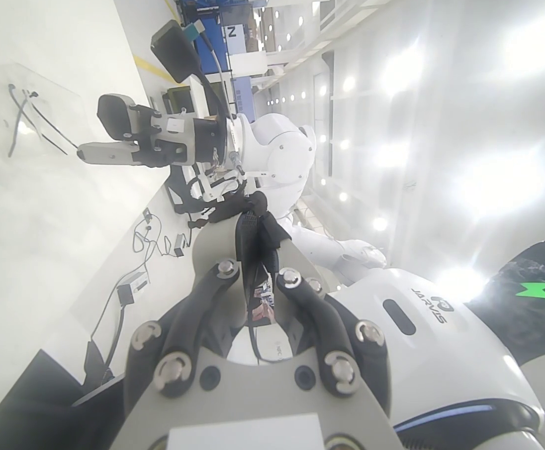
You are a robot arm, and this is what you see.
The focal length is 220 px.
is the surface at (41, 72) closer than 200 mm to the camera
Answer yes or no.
no
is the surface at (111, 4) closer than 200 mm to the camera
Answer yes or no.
no
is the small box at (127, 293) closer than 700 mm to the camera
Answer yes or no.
no
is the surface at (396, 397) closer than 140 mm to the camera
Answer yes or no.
no
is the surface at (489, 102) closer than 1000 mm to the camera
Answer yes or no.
no
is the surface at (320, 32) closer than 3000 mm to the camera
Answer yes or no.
no
